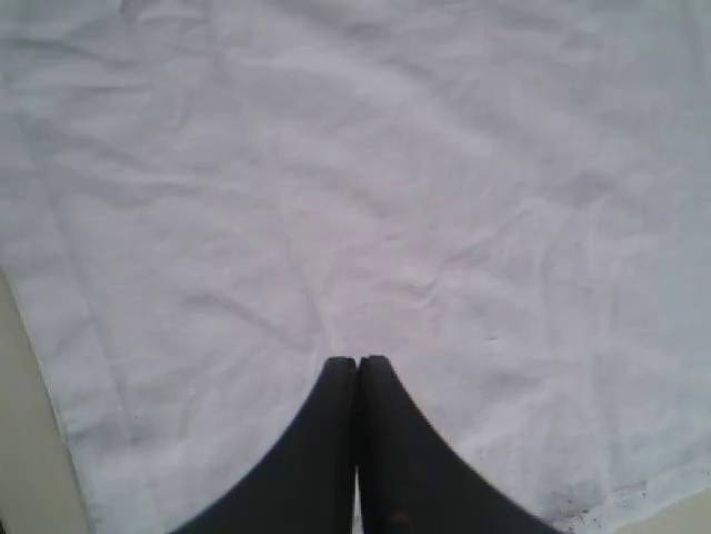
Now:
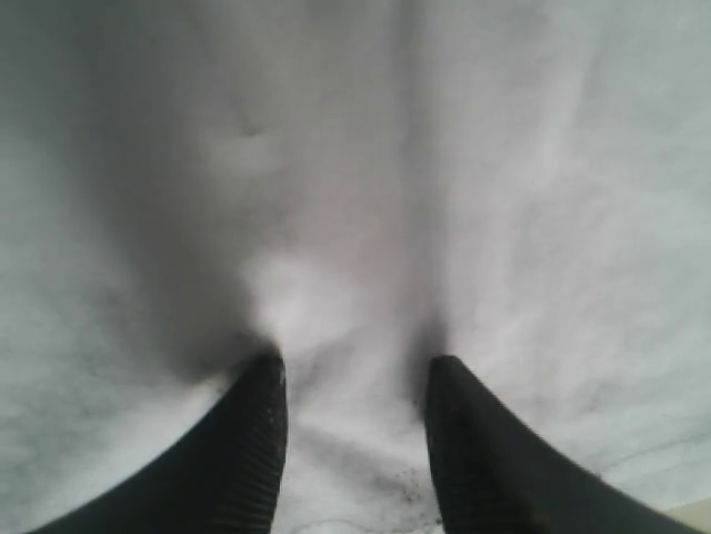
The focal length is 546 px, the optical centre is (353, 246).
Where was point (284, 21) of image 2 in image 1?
[526, 270]
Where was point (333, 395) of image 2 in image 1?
[549, 403]
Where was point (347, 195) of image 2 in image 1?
[548, 323]
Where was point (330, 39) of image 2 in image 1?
[539, 274]
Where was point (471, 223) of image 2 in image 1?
[588, 329]
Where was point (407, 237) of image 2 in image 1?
[568, 336]
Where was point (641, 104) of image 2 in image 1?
[634, 283]
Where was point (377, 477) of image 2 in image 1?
[568, 440]
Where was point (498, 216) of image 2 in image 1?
[597, 325]
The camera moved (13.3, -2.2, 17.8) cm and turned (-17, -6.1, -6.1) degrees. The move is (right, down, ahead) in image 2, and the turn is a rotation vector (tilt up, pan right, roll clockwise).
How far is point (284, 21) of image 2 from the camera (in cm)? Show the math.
In image 1: (526, 270)
Lens distortion: small
Corrected for the turn = (526, 270) rotated by (17, 6.1, 6.1) degrees = (604, 126)
Disparity in x = 604 - 284 = 320 px
Pixels from centre = 604 - 353 = 251 px
Depth = (focal length · move right - pixels from centre · move ahead) / disparity = (546 · 13.3 - 251 · 17.8) / 320 = (7261.8 - 4467.8) / 320 = 2794 / 320 = 8.7 cm
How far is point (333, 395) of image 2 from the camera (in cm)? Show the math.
In image 1: (549, 403)
Lens distortion: small
Corrected for the turn = (549, 403) rotated by (17, 6.1, 6.1) degrees = (597, 263)
Disparity in x = 597 - 333 = 264 px
Pixels from centre = 597 - 353 = 244 px
Depth = (focal length · move right - pixels from centre · move ahead) / disparity = (546 · 13.3 - 244 · 17.8) / 264 = (7261.8 - 4343.2) / 264 = 2918.6 / 264 = 11.1 cm
